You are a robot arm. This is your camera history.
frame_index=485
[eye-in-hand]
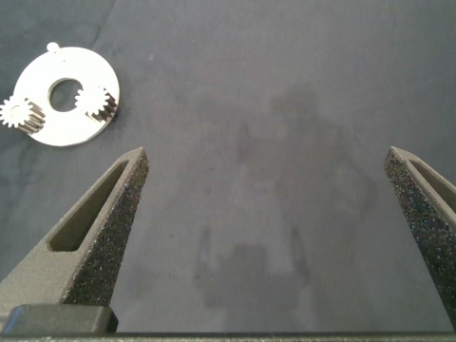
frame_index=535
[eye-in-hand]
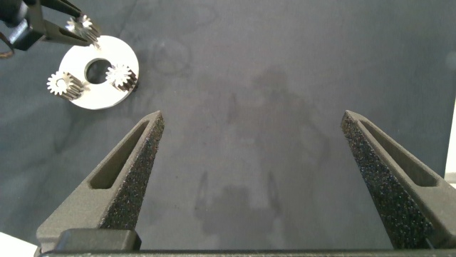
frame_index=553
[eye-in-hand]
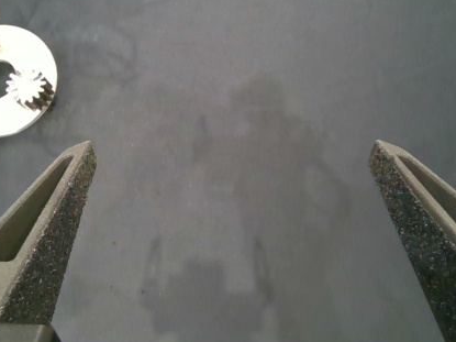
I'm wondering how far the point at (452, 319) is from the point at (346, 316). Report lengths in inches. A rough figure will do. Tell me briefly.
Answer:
About 12 inches apart.
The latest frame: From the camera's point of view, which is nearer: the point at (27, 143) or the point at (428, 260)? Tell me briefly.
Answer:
Closer: the point at (428, 260)
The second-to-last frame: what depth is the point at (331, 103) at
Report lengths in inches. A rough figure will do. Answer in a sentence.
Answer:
It's roughly 16 inches from the lens.
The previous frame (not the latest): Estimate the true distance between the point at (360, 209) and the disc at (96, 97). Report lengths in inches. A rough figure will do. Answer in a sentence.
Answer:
I'd say 19 inches.
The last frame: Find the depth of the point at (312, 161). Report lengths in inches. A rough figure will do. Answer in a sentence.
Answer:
I'd estimate 16 inches.
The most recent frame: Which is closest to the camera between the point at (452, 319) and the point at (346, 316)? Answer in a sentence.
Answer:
I'd say the point at (452, 319).
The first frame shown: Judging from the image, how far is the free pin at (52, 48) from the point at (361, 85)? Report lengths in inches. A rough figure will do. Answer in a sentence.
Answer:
It comes to 17 inches.
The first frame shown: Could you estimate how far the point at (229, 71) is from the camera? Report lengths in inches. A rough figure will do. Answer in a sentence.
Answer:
The camera is 17 inches from the point at (229, 71).
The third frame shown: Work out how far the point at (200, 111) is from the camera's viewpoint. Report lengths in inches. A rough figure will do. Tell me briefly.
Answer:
16 inches, roughly.
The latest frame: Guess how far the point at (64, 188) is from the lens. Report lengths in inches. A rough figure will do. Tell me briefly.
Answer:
Looks like 4 inches.
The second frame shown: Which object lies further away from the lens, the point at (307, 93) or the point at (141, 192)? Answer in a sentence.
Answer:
I think the point at (307, 93).
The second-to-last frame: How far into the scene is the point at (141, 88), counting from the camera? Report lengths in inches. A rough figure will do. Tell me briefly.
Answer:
Looks like 16 inches.
